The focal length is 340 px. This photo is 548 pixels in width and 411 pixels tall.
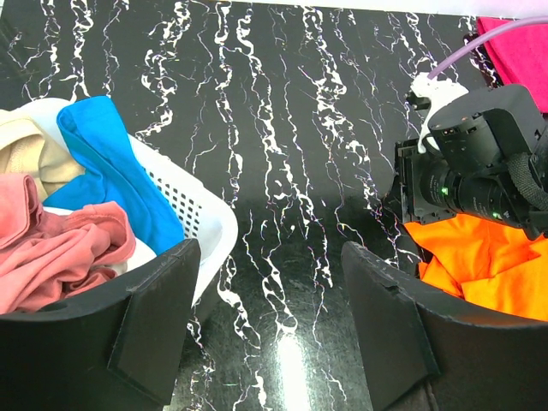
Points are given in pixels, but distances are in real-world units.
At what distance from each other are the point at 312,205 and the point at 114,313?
399mm

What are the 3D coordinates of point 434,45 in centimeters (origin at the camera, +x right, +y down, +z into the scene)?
(30.9, -31.6, 64.1)

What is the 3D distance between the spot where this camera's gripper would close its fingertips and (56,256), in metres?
0.186

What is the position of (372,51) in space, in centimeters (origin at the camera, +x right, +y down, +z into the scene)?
(17.9, -28.8, 60.8)

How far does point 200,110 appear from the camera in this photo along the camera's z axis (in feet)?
1.633

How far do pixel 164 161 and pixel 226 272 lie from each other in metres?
0.153

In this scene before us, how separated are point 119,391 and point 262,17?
649mm

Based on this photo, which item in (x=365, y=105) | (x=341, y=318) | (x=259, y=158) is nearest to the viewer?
(x=341, y=318)

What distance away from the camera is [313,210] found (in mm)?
461

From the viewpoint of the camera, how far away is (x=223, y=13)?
0.587 metres

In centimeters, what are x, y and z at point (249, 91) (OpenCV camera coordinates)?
(-4.1, -18.6, 52.6)

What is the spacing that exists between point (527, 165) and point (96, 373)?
0.963ft

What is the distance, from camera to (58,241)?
251 mm

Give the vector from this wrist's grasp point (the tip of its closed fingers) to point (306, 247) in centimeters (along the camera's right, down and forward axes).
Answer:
(4.2, 3.1, 28.9)

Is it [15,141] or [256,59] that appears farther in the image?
[256,59]

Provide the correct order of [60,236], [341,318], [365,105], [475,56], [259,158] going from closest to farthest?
[60,236] < [341,318] < [259,158] < [365,105] < [475,56]

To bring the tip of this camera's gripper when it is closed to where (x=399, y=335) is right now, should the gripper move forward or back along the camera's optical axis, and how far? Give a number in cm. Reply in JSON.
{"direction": "back", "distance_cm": 6.3}

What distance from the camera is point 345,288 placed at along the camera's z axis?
1.391 ft

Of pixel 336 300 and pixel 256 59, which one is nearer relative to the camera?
pixel 336 300

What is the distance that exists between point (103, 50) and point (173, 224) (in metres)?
0.338

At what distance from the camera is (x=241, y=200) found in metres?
0.449

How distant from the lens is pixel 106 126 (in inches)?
13.07

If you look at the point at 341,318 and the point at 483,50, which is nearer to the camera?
the point at 341,318

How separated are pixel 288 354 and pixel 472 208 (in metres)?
0.248

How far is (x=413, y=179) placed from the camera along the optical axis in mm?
364

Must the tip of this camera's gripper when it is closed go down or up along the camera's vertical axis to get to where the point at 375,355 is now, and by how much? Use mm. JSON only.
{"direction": "down", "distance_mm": 28}

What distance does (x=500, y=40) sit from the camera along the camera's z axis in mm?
648
